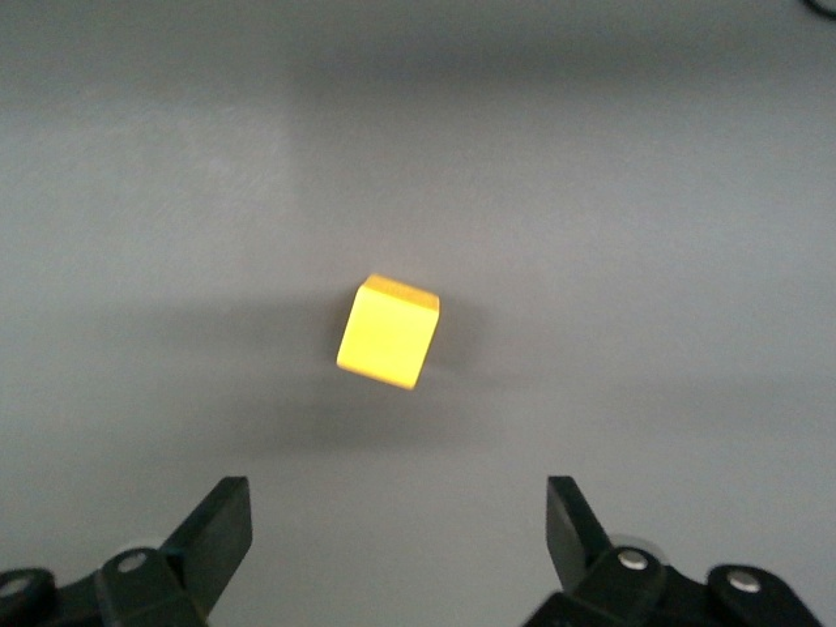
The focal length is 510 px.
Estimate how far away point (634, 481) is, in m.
0.37
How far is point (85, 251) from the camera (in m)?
0.34
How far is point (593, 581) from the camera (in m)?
0.10
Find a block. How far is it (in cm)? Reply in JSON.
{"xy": [393, 319], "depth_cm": 29.4}
